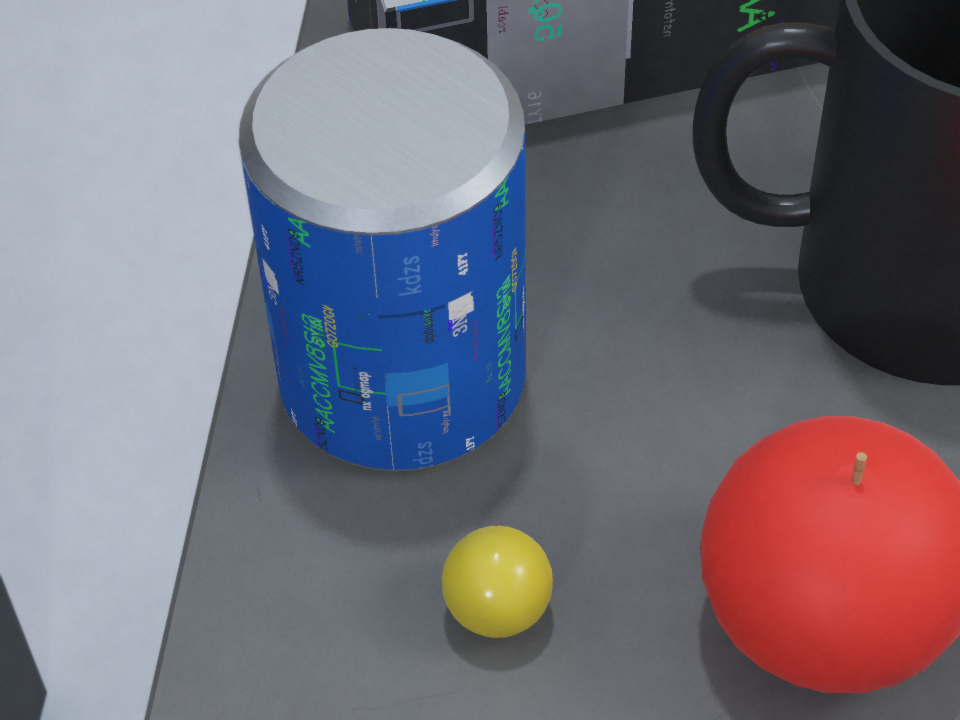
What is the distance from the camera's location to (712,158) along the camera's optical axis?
1.877 ft

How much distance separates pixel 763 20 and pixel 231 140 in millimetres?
1340

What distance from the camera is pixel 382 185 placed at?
489mm

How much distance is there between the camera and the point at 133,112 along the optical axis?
77.45 inches

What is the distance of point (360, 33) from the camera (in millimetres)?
524

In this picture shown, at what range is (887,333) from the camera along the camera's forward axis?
0.575m

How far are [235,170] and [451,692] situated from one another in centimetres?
143.5

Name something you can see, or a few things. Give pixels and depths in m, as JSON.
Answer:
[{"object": "mug", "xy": [865, 178], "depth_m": 0.540}]

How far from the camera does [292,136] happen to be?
0.500 m

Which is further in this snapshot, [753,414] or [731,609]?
[753,414]

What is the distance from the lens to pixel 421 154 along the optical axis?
0.495m

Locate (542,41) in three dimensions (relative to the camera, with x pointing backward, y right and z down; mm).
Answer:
(-628, 20, -102)

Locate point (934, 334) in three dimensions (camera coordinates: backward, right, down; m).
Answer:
(-0.568, 0.131, -0.007)

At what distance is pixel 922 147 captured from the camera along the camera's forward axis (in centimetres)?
51.6

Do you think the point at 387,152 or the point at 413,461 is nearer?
the point at 387,152

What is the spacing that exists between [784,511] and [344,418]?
0.434 ft

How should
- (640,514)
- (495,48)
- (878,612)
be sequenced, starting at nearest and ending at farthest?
(878,612) < (640,514) < (495,48)

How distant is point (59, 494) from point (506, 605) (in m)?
1.223
